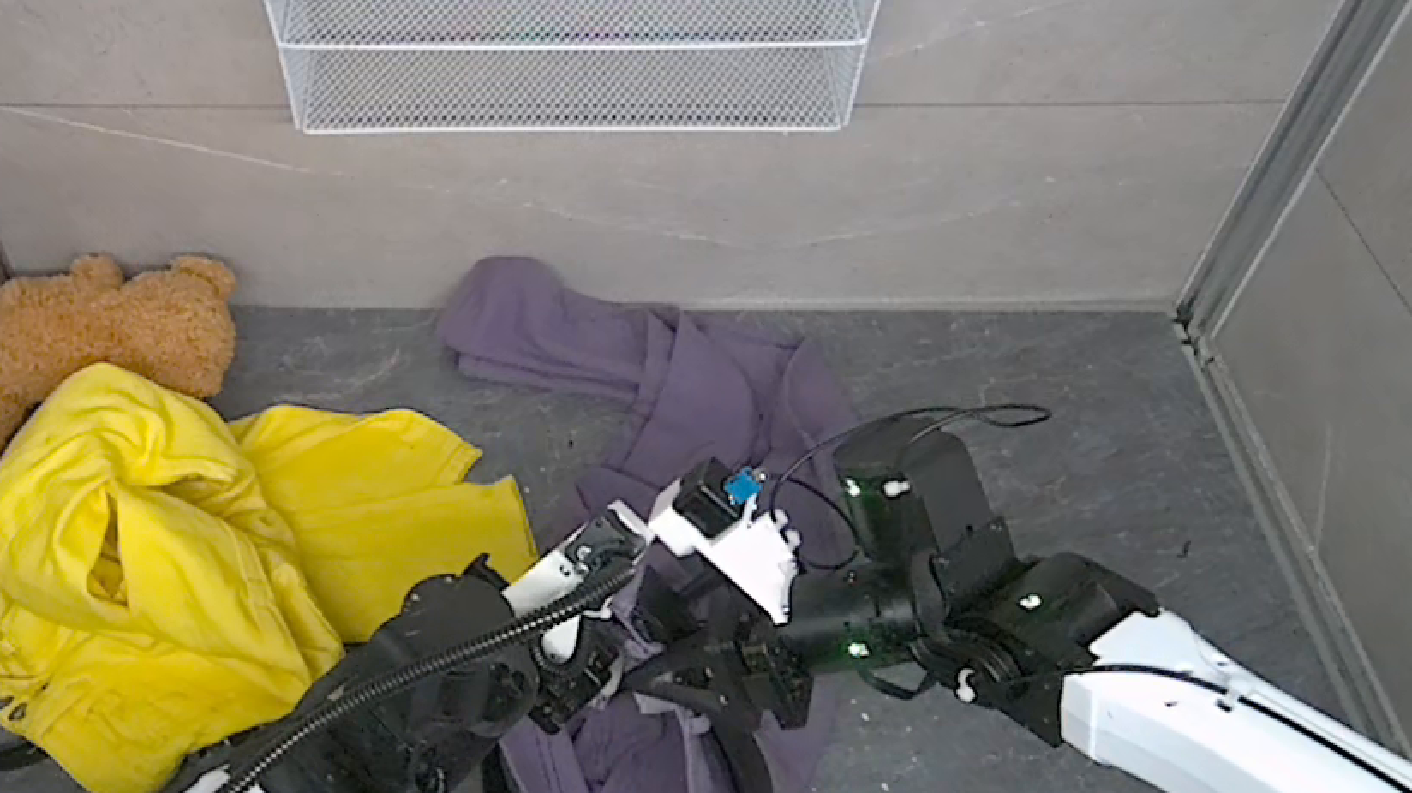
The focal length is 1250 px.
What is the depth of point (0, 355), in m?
1.074
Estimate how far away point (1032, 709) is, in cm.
58.7
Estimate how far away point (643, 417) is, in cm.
113.6
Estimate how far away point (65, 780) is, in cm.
90.1
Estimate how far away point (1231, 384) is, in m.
1.247
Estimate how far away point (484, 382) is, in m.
1.176
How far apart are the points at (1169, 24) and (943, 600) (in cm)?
66.7
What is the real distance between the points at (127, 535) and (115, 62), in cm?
42.7
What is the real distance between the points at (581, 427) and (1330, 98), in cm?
69.2
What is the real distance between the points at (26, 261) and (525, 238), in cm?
48.1
